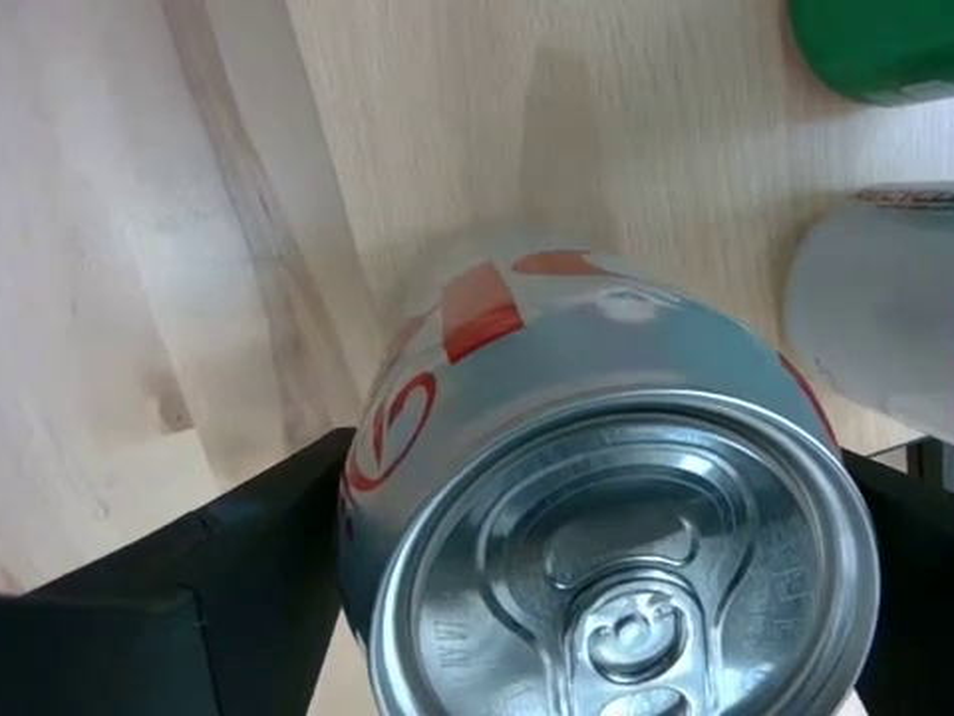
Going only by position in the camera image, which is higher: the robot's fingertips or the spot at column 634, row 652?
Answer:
In the camera image, the robot's fingertips appear higher than the spot at column 634, row 652.
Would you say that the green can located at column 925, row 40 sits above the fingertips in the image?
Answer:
Yes.
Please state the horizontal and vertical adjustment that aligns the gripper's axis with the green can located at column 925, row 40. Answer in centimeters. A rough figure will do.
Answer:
Move 8 cm to the right and 7 cm up.
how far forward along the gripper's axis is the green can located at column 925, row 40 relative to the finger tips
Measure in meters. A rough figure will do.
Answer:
About 0.06 m along the axis.
